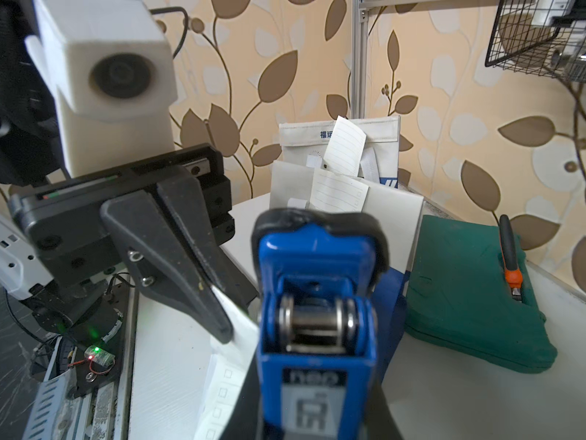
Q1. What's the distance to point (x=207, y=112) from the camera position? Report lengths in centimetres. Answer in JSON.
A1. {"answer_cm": 65.0}

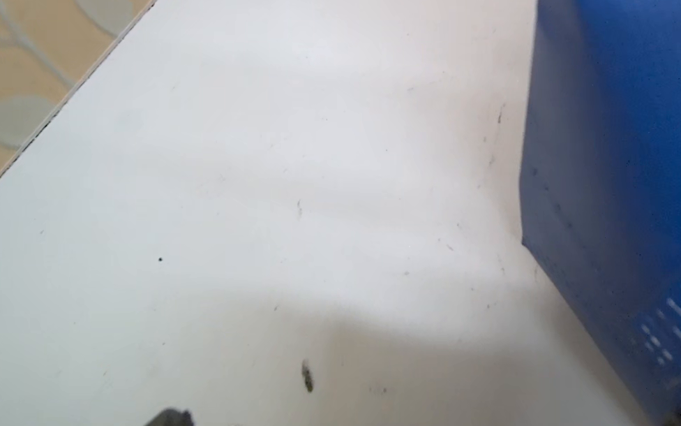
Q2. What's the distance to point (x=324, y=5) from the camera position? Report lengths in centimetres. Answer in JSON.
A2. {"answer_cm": 27.2}

